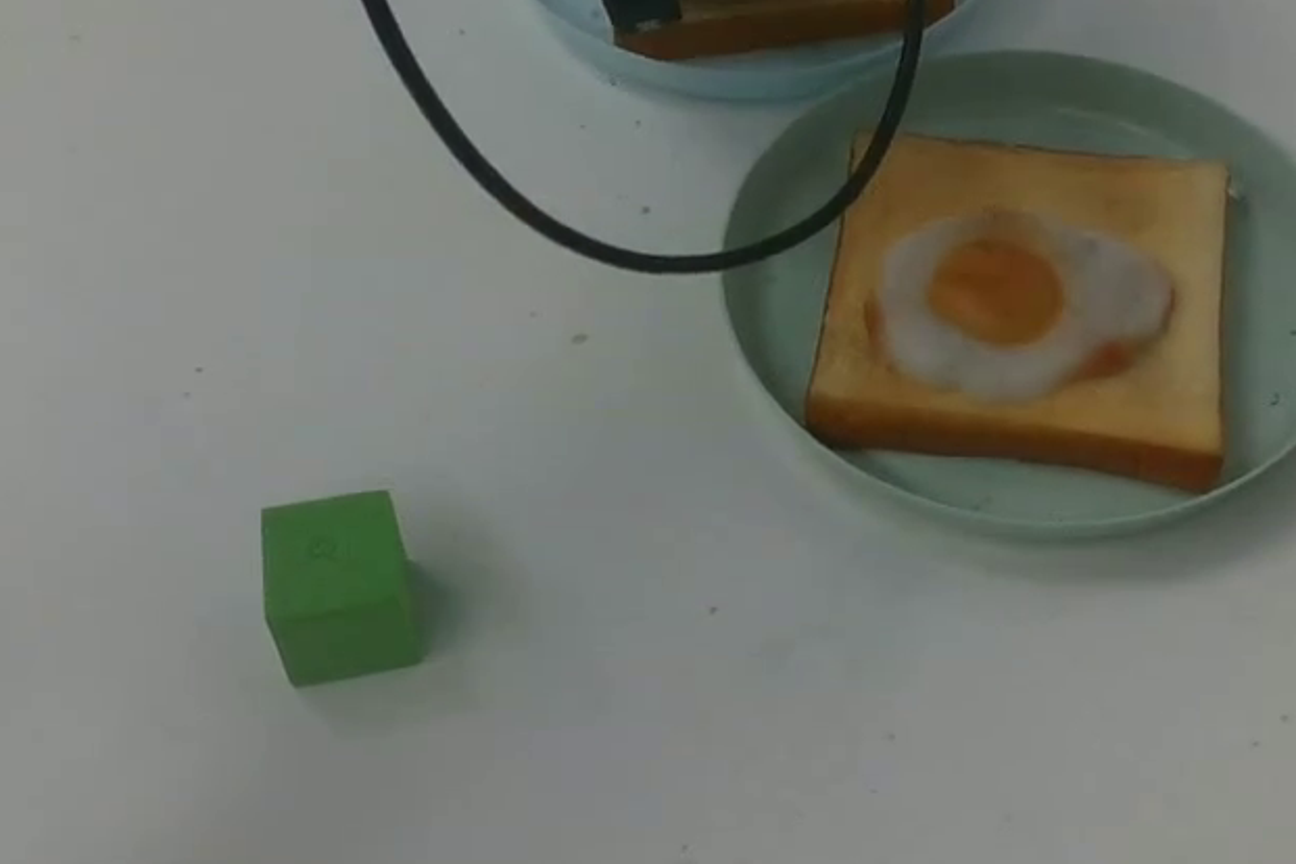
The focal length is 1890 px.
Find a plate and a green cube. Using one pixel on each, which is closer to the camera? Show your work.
Plate: pixel (1038, 99), depth: about 62.2 cm
Green cube: pixel (341, 610), depth: about 48.3 cm
Compare the depths: 48.3 < 62.2
Closer: green cube
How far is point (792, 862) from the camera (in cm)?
47.0
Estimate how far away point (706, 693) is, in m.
0.501
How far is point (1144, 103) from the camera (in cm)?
61.2
